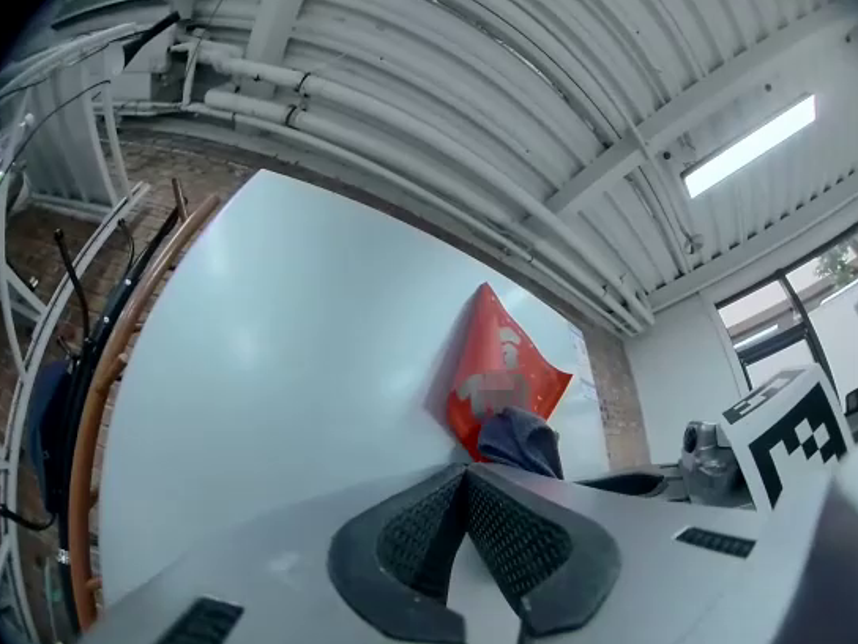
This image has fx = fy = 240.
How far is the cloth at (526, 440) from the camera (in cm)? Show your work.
Real size: about 5.1 cm
Opposite edges: (479, 428), (557, 448)
Size in pixels = sqrt((557 - 479)^2 + (448 - 428)^2) = 81 px
Distance from the camera = focal length * real size / size in pixels = 240 * 5.1 / 81 = 15.1 cm
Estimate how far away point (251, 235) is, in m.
0.130
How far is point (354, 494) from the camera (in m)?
0.118
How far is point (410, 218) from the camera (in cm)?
118.7
